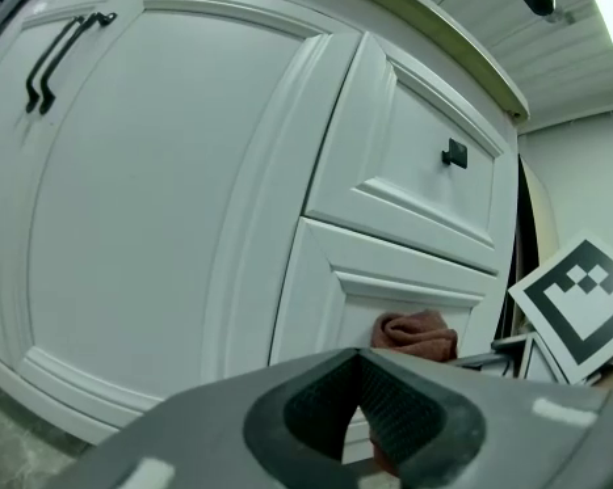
What is the depth value of the cloth seen at [415, 334], in centimetres?

13.0

Depth reading at pixel [272, 219], in centimetres?

14.4

So which is further, pixel [499, 350] or pixel [364, 241]?

pixel [364, 241]

